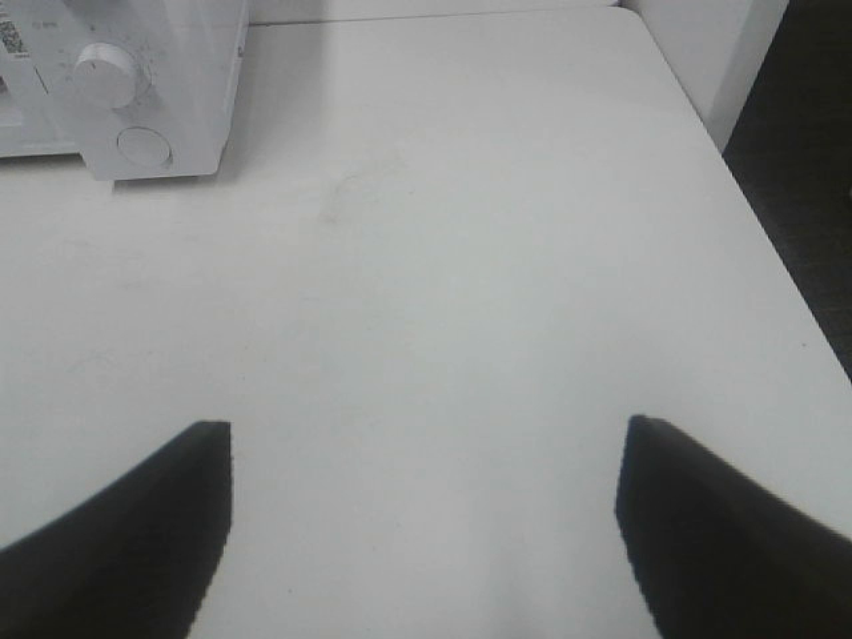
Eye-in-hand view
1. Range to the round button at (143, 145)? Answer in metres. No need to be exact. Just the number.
0.48
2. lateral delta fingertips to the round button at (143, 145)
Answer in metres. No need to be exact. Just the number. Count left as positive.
0.20
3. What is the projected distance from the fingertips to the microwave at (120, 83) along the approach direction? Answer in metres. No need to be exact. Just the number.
0.35
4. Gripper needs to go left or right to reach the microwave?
left
